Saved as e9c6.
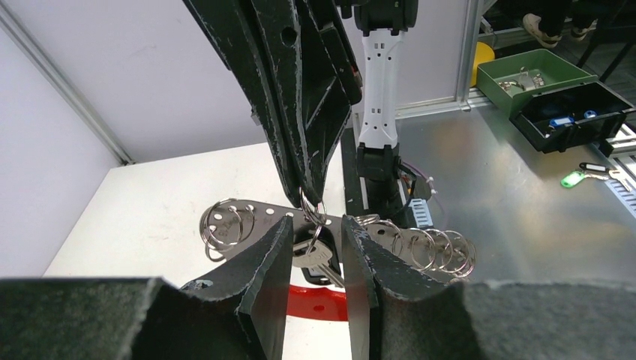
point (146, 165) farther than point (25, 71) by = 0.186 meters
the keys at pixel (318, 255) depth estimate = 0.163 meters
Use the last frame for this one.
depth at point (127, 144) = 0.968 meters
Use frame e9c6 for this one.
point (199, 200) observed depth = 0.789 meters
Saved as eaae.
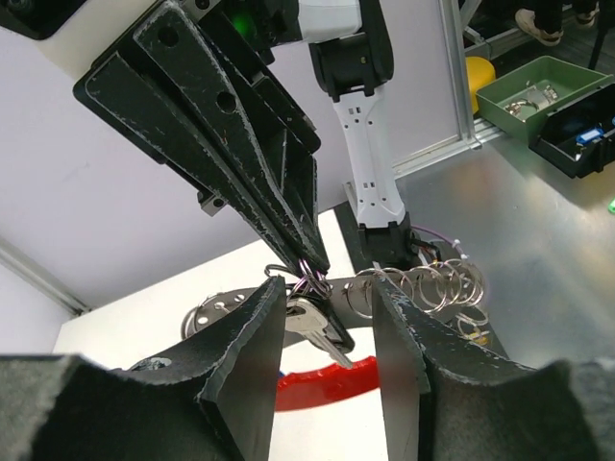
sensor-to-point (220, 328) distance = 0.096 meters
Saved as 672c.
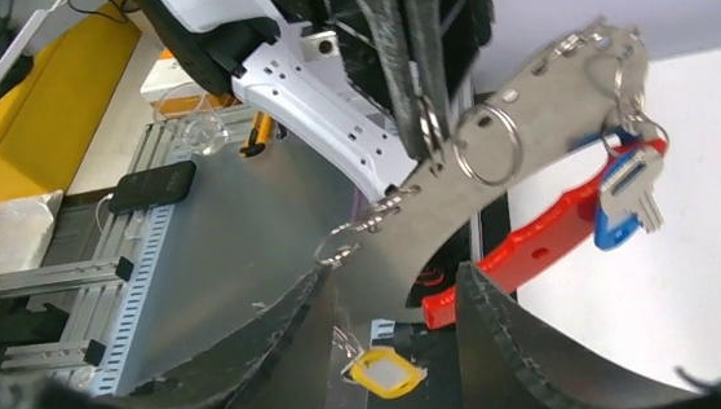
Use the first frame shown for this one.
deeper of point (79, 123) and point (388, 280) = point (79, 123)
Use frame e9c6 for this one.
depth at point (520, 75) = 0.889 meters
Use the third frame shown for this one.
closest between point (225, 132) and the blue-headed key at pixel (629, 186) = the blue-headed key at pixel (629, 186)
